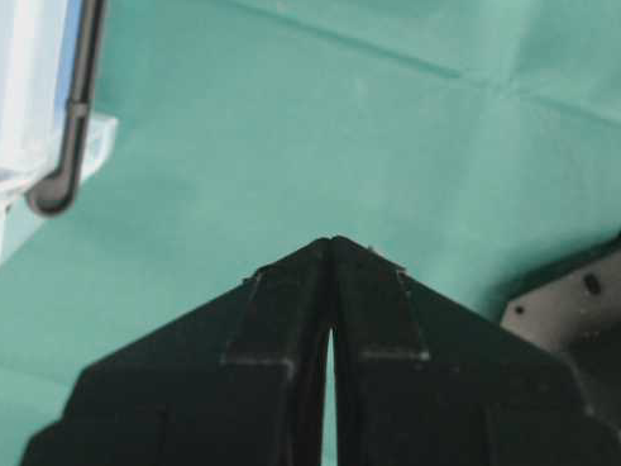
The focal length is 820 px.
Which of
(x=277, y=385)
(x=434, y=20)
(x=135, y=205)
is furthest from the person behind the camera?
(x=135, y=205)

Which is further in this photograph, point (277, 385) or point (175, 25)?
point (175, 25)

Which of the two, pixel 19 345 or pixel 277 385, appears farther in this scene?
pixel 19 345

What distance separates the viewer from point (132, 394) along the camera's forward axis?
0.085m

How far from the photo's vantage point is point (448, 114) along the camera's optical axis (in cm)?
41.5

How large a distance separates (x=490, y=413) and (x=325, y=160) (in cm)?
35.2

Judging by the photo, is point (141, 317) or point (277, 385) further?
point (141, 317)

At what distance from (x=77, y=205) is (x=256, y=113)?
11.1 centimetres

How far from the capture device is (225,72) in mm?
415

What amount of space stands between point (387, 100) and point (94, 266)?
0.611 feet

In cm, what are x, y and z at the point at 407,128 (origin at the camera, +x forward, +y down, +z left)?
(41.9, -5.3, -5.0)

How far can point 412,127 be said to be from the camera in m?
0.419

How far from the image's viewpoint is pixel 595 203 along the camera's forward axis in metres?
0.425

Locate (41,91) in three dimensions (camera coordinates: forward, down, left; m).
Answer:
(0.266, -0.045, 0.086)

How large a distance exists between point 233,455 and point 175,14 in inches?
14.05

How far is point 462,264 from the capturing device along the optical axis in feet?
1.454

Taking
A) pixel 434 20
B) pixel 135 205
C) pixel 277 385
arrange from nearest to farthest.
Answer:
pixel 277 385, pixel 434 20, pixel 135 205

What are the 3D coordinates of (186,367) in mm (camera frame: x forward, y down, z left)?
(92, 15, 14)

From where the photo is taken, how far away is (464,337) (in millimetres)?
100

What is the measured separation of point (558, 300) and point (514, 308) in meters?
0.023

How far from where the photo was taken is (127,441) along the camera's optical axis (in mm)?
80

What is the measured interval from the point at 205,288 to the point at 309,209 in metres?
0.075

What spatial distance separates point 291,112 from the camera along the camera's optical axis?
0.420 meters
